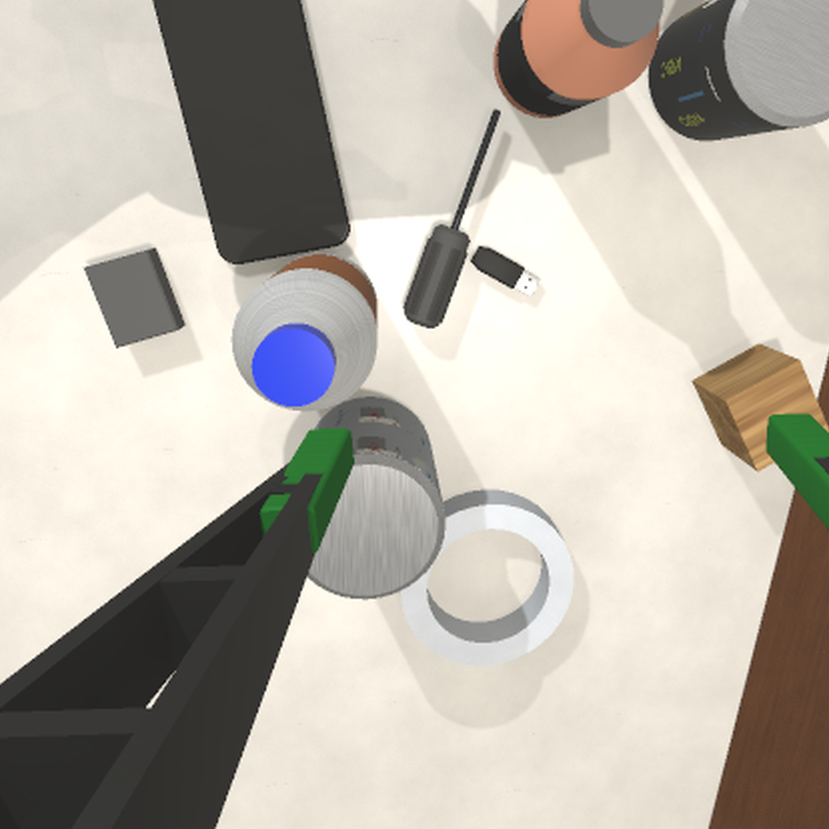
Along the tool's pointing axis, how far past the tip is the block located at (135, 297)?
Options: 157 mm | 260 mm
260 mm
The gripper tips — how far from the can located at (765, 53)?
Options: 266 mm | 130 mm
266 mm
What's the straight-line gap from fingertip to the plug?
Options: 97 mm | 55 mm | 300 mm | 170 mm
300 mm
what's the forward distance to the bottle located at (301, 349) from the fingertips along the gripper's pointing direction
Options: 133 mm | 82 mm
133 mm
